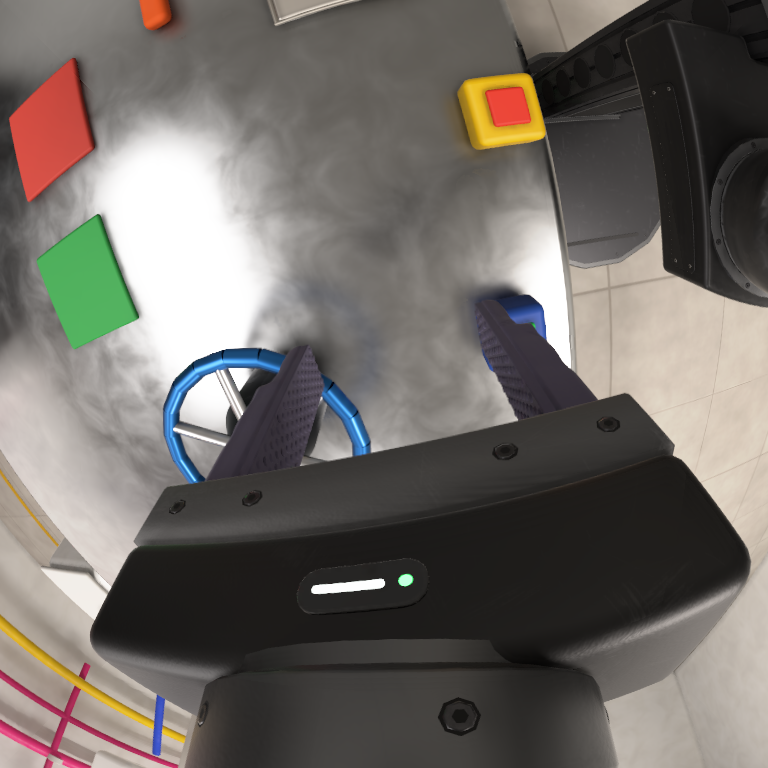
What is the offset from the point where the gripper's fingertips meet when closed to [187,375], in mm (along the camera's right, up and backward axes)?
(-163, -11, -101)

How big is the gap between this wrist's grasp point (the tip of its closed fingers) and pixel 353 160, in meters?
0.21

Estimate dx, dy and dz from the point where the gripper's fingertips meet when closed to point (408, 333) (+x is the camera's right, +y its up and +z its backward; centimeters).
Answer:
(1.8, 3.1, -19.5)

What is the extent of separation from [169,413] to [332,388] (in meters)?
0.15

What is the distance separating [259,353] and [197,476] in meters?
0.16

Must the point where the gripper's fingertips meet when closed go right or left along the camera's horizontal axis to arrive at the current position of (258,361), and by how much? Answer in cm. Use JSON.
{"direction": "left", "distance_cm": 9.8}

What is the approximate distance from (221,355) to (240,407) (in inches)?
1.86

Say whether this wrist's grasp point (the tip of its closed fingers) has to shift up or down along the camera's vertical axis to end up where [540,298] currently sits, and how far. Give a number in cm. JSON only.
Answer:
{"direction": "up", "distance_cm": 6.6}

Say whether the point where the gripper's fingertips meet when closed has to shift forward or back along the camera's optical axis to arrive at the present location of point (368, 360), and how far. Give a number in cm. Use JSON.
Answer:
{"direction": "forward", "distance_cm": 21.0}

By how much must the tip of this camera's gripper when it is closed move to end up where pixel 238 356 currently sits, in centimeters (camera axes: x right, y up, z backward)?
(-11.4, 0.2, -9.3)

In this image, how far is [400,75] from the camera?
0.26 m

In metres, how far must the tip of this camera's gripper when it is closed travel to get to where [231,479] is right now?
0.12

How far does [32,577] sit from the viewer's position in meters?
2.24

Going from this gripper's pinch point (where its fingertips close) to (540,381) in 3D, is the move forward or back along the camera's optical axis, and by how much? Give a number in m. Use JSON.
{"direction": "back", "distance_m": 0.083}

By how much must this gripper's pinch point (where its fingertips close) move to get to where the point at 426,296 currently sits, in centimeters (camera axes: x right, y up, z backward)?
(3.4, 6.4, -17.6)

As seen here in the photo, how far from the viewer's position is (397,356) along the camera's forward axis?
0.39 m

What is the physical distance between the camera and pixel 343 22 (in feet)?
0.78

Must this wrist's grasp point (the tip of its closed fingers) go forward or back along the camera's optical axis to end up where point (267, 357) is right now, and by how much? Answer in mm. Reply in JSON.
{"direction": "forward", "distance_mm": 94}

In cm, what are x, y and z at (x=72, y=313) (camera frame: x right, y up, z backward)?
(-37.7, 8.5, -36.2)

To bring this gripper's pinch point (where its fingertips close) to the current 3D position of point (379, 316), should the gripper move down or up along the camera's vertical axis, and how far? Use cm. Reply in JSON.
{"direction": "up", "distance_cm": 4.7}
